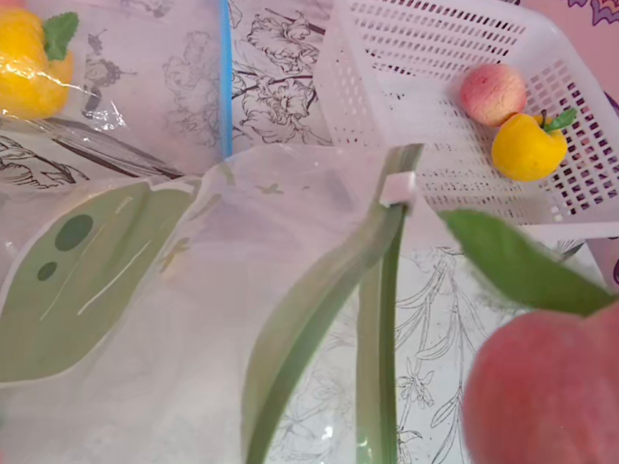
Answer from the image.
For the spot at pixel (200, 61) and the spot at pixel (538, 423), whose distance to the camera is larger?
The spot at pixel (200, 61)

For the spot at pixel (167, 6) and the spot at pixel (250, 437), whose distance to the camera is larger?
The spot at pixel (167, 6)

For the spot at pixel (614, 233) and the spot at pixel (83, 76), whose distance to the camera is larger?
The spot at pixel (614, 233)

